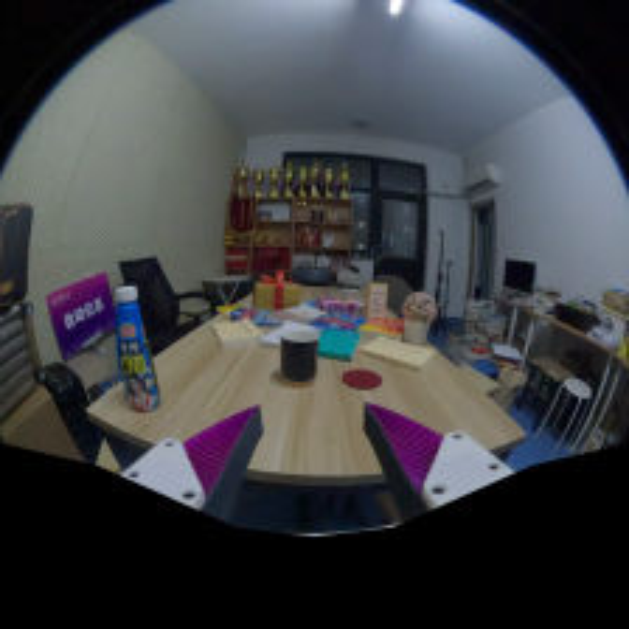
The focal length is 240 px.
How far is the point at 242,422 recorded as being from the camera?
0.398 feet

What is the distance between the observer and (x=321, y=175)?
3.11m

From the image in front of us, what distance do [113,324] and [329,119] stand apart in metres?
3.40

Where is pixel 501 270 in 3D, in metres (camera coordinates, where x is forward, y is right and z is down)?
(2.451, 2.389, -0.544)

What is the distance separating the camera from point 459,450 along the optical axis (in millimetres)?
77

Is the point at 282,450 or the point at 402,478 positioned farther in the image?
the point at 282,450

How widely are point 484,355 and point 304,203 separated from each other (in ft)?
9.54

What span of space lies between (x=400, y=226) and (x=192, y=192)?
9.617 ft

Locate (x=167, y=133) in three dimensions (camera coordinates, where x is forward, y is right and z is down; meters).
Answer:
(1.394, -1.336, -1.613)

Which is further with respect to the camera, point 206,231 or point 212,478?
point 206,231

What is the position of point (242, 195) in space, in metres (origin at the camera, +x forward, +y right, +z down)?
(3.110, -1.045, -1.685)

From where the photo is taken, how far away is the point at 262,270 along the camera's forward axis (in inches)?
132.03

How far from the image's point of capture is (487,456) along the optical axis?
0.07 metres

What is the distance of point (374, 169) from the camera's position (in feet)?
10.63

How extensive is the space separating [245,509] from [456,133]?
171.61 inches

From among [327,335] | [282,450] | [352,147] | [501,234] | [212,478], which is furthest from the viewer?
[352,147]

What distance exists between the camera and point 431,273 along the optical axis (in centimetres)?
358.0

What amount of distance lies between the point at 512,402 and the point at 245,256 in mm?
3517

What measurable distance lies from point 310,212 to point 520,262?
280.8cm

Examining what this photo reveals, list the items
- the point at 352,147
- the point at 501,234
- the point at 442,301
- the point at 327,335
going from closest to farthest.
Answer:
1. the point at 327,335
2. the point at 501,234
3. the point at 352,147
4. the point at 442,301

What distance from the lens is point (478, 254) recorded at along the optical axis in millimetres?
3284

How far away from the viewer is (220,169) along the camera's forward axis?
8.566 feet

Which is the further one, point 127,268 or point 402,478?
point 127,268
